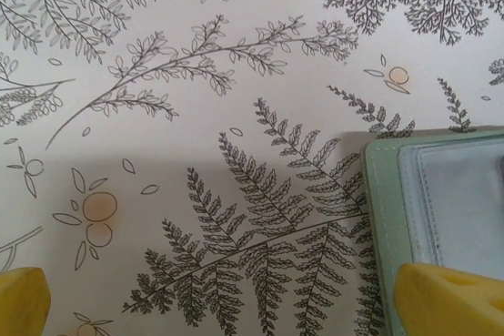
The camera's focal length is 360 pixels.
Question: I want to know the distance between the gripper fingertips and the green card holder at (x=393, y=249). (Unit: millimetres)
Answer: 64 mm

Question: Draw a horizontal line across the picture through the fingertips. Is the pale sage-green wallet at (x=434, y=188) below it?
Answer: no

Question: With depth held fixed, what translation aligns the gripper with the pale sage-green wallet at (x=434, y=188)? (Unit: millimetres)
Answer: 73 mm to the right and 8 mm up

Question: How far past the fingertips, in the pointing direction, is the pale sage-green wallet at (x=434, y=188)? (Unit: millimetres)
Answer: 34 mm

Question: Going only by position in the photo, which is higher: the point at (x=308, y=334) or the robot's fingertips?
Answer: the robot's fingertips

